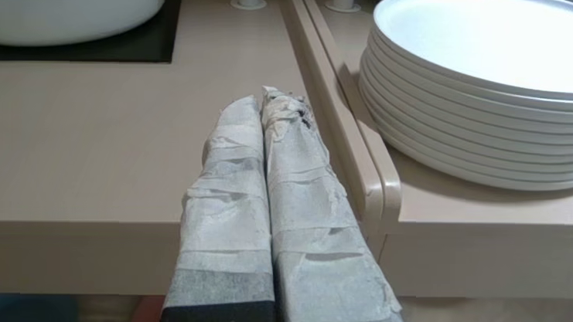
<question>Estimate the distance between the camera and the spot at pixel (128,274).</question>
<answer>39.3 cm, roughly.</answer>
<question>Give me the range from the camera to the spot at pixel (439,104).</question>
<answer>Estimated at 40.3 cm.</answer>
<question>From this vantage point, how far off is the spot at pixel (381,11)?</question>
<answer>About 47.9 cm from the camera.</answer>
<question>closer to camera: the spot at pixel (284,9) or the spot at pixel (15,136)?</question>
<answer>The spot at pixel (15,136) sits closer.</answer>
